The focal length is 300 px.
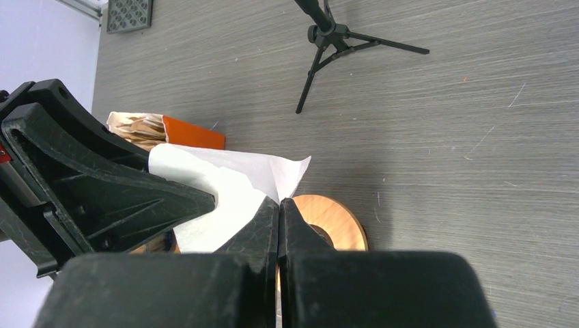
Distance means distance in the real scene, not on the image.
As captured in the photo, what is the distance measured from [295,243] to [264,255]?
1.4cm

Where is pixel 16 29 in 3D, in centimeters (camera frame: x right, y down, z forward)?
(-62.2, -31.9, 67.6)

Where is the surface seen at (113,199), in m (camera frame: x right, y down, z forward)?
(-0.105, 0.020, 0.179)

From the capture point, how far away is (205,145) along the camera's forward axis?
0.473m

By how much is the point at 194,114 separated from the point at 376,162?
0.351 m

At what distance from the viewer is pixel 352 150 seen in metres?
0.400

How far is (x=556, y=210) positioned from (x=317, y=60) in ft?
1.008

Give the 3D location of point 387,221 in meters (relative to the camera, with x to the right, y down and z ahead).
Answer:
(0.127, 0.068, 0.370)

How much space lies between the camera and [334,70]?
1.390ft

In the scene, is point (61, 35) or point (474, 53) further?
point (61, 35)

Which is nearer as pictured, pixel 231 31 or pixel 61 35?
pixel 231 31

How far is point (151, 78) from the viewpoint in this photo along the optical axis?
63.6 cm

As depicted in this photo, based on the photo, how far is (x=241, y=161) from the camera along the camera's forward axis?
20.4 centimetres

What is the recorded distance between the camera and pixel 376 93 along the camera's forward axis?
391 mm

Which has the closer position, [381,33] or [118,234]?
[118,234]

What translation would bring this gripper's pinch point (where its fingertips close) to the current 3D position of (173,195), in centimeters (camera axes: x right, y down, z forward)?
(-7.2, 0.1, 4.7)

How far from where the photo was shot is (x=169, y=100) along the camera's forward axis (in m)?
0.598

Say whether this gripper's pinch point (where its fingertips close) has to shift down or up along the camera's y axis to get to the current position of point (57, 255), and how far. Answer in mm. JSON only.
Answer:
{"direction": "down", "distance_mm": 32}

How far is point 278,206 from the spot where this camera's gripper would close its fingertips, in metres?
0.022

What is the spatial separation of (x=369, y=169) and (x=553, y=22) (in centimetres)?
24.3

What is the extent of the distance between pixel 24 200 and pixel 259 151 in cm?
34.1

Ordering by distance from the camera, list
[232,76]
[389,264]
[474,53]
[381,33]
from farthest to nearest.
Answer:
[232,76]
[381,33]
[474,53]
[389,264]

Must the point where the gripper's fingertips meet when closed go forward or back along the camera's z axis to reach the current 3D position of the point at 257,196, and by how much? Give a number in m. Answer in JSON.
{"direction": "forward", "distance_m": 0.042}

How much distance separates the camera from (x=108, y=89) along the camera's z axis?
0.716 m

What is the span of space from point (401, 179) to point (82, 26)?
0.907 meters

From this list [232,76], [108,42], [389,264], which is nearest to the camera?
[389,264]

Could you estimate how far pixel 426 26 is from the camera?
1.205ft
